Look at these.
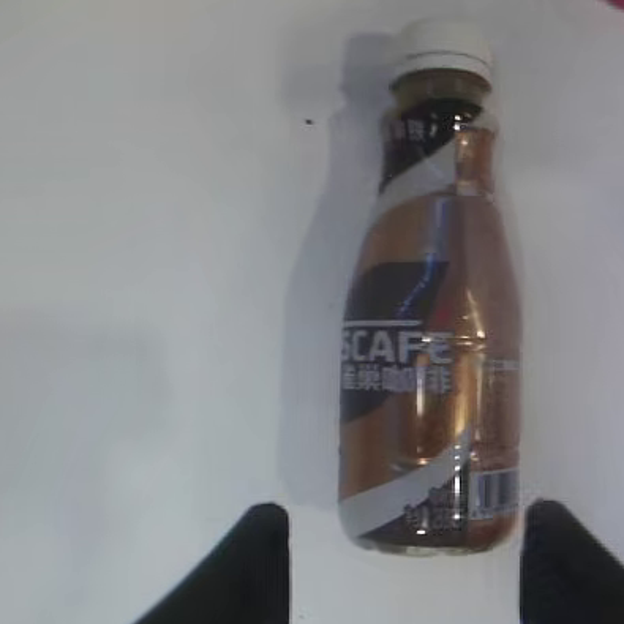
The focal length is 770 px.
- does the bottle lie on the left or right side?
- Right.
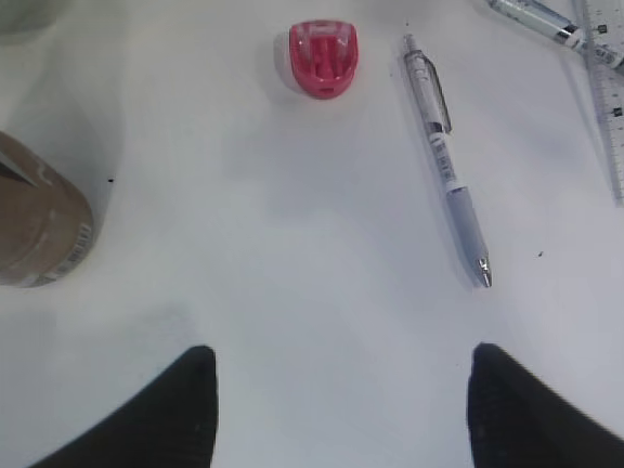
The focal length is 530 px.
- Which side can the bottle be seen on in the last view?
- Left.
